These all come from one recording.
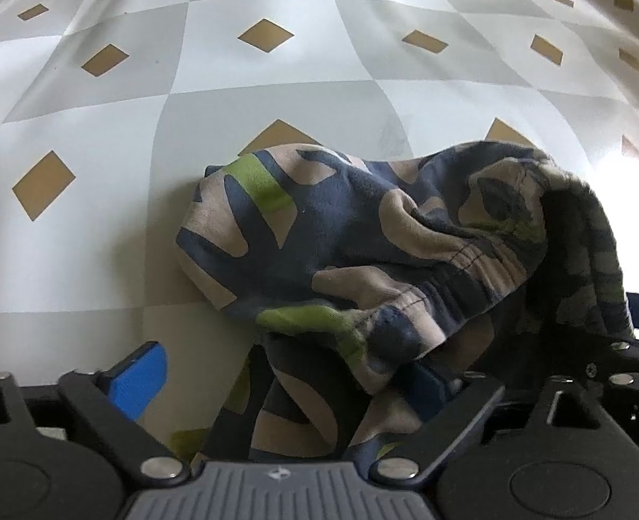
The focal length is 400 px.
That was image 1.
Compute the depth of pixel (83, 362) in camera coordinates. ~182 mm
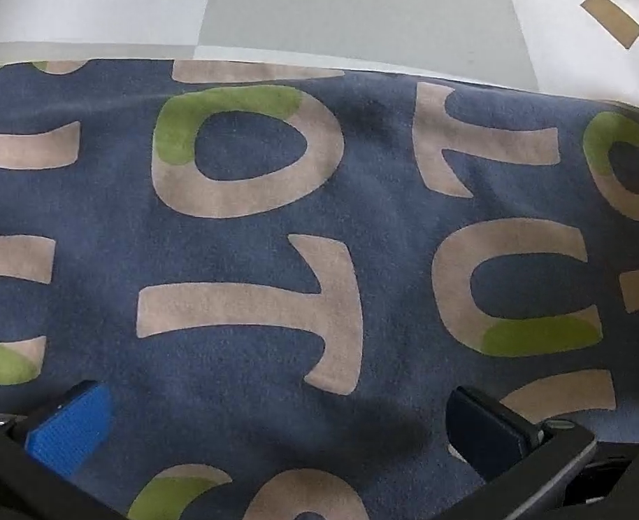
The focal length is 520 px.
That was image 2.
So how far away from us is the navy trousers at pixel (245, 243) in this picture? ~177 mm
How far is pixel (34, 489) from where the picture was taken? ~67 mm
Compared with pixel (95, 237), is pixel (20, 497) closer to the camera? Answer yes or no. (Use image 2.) Yes
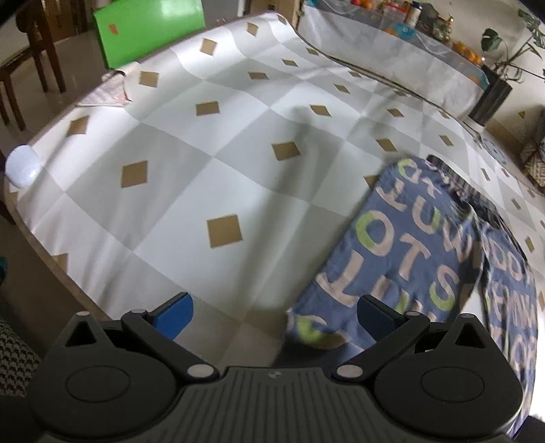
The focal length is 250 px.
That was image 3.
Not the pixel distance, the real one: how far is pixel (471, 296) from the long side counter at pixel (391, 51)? ~1494 mm
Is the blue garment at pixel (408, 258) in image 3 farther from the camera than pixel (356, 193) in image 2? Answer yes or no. Yes
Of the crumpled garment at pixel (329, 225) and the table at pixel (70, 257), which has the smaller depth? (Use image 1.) The crumpled garment
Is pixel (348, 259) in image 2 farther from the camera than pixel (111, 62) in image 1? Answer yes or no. No
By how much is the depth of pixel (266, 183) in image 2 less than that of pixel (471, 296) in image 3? 113 mm
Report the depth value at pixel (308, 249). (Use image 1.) ~169 mm
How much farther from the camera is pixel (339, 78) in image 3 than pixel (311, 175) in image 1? 467 mm
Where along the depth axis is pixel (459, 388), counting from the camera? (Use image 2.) ~139 mm
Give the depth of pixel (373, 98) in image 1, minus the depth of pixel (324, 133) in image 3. -158 mm
